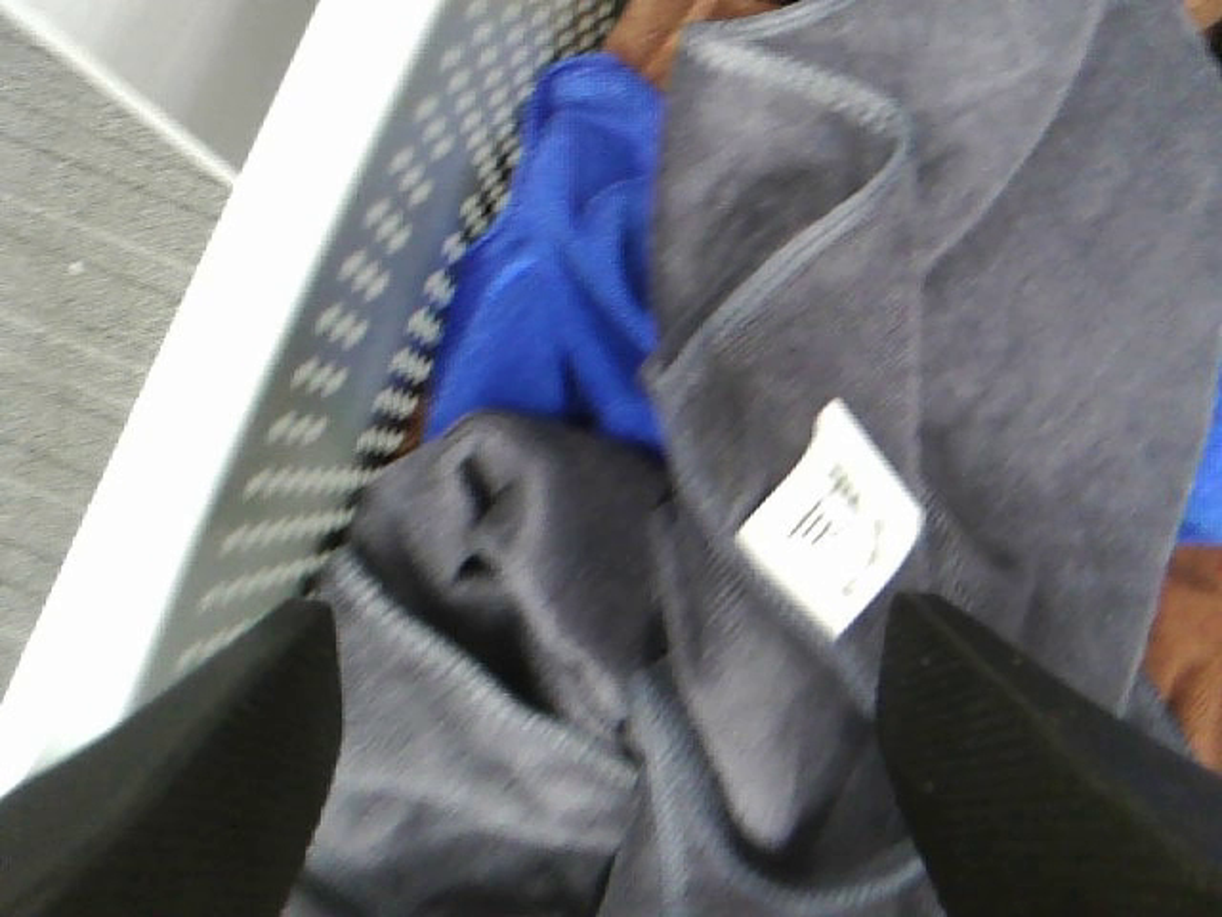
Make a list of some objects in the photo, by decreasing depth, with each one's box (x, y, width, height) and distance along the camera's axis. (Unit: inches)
1. brown cloth: [1146, 546, 76, 228]; 9.3 in
2. blue cloth: [426, 53, 237, 396]; 9.3 in
3. blue cloth: [1178, 378, 44, 166]; 9.2 in
4. gray cloth: [311, 0, 911, 917]; 8.7 in
5. gray cloth: [288, 550, 346, 367]; 8.4 in
6. white plastic basket: [0, 0, 621, 791]; 6.4 in

